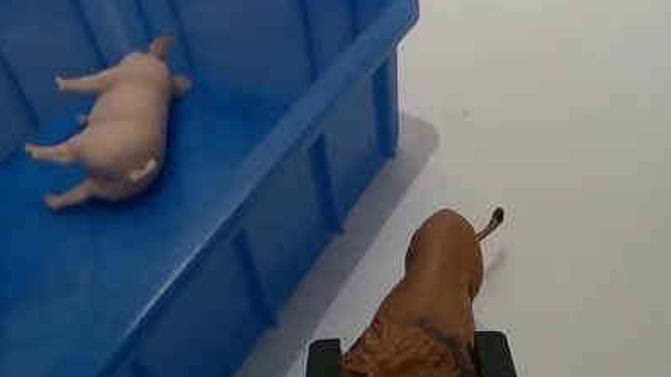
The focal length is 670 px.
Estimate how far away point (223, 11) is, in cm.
29.7
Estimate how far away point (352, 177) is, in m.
0.263
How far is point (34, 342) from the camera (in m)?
0.232
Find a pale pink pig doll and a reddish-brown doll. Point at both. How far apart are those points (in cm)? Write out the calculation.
Pale pink pig doll: at (112, 121), depth ≈ 27.2 cm
Reddish-brown doll: at (435, 281), depth ≈ 17.7 cm
Gap across the image ≈ 13.5 cm
Depth gap = 27.2 - 17.7 = 9.5 cm
Total distance = sqrt(gap across the image^2 + depth gap^2) = sqrt(13.5^2 + 9.5^2) = 16.5 cm
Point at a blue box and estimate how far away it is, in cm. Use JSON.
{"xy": [243, 11], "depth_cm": 29.2}
